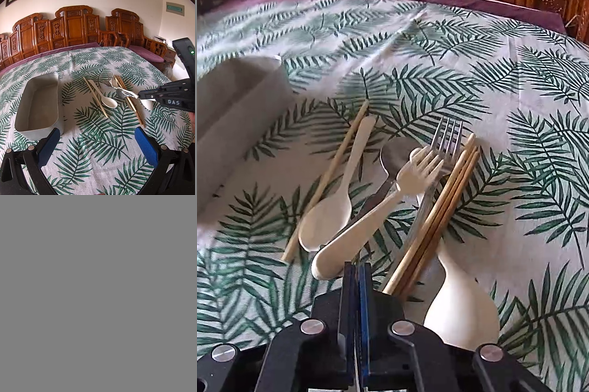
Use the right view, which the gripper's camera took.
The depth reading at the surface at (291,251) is 198 millimeters.
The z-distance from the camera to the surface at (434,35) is 406 millimeters.
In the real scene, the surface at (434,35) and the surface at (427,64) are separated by 108 millimeters, point to point.
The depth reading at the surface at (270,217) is 218 millimeters.
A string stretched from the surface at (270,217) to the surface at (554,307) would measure 236 millimeters.
